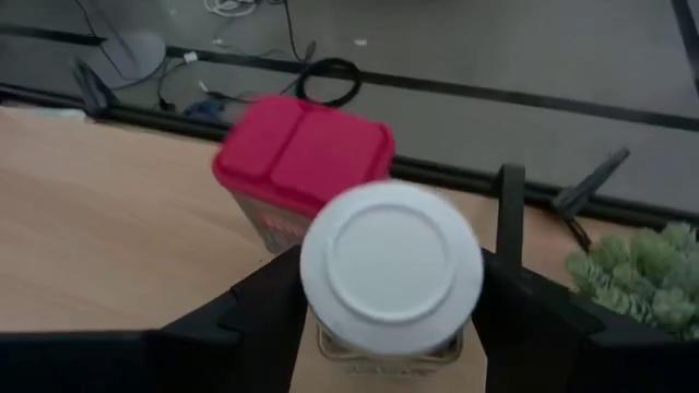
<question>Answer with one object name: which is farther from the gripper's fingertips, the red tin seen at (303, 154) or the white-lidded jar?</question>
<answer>red tin</answer>
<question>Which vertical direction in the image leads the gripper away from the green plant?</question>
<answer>up</answer>
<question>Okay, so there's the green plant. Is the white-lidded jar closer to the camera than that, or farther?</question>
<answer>closer</answer>
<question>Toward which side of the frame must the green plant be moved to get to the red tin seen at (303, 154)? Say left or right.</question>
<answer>left</answer>
